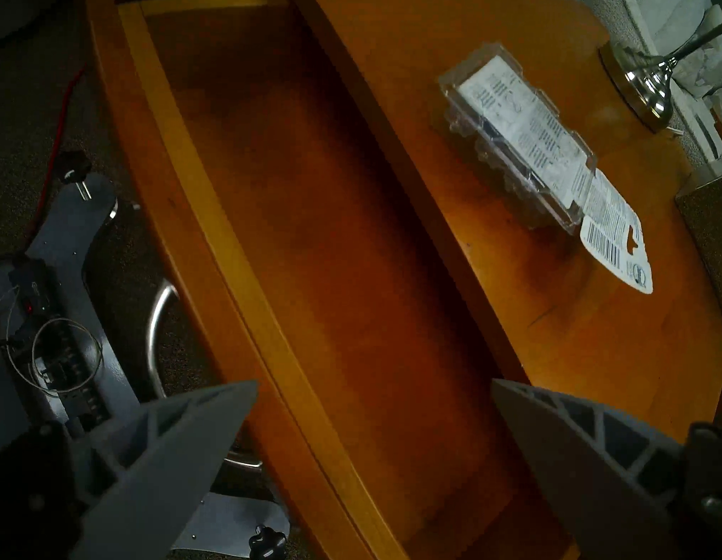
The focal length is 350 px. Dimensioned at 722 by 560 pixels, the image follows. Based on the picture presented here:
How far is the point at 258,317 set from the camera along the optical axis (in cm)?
15.3

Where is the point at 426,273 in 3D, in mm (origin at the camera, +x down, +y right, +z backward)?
(-6, 56, -298)

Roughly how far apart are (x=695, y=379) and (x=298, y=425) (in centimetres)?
37.2

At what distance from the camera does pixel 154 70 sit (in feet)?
0.552

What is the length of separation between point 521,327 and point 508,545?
170mm

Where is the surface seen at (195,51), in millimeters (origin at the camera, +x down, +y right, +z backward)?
(-161, -117, -226)

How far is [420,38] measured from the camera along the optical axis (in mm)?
229

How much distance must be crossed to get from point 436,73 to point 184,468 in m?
0.252

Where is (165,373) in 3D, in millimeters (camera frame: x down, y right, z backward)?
(173, -369, -628)

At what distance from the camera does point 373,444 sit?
0.235 meters

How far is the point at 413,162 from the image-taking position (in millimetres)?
189

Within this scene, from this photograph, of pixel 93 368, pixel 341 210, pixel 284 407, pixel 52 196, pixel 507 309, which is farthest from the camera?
pixel 52 196

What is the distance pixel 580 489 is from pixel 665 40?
1.729 meters

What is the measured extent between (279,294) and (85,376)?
44.9 cm

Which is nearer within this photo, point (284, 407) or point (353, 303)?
point (284, 407)

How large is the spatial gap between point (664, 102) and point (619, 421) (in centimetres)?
55.6

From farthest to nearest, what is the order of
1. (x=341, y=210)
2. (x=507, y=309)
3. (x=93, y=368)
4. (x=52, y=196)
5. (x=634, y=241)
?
(x=52, y=196), (x=93, y=368), (x=341, y=210), (x=634, y=241), (x=507, y=309)

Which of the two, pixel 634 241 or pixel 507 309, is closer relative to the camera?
pixel 507 309

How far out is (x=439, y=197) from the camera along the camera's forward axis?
0.189m

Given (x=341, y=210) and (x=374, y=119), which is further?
(x=341, y=210)

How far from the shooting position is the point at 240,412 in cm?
10.0

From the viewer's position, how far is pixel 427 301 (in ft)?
0.952

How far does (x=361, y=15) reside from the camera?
21.1 centimetres
